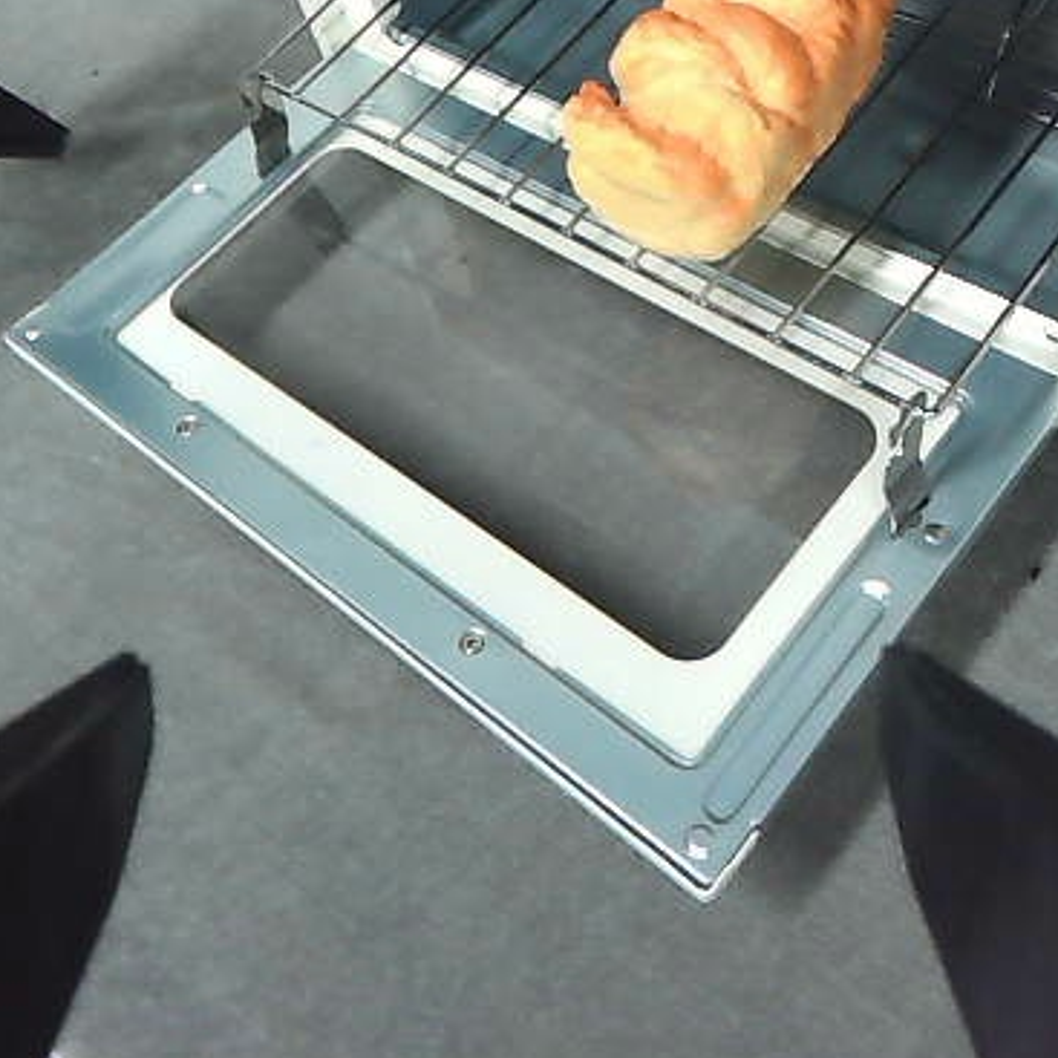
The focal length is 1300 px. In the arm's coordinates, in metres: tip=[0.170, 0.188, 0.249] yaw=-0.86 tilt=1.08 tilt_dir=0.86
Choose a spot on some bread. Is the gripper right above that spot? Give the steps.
Bread: pixel (736, 76)
Spot straight below the gripper: below the image
Offset right in the image ≈ 0.030 m
Offset up in the image ≈ 0.209 m
Image right, in the arm's axes = (cos(yaw), sin(yaw)) = (cos(-0.86), sin(-0.86)) = (0.652, -0.758)
Image up, in the arm's axes = (-sin(yaw), cos(yaw)) = (0.758, 0.652)
Move = offset right · image right + offset up · image up = 0.030 · (0.652, -0.758) + 0.209 · (0.758, 0.652) = (0.178, 0.114) m
Goal = tip + move = (0.170, 0.188) + (0.178, 0.114) = (0.348, 0.302) m
Length of the move = √(0.178² + 0.114²) = 0.211 m
Lined up (within 0.02 m)? 0.211 ≥ 0.02, so no
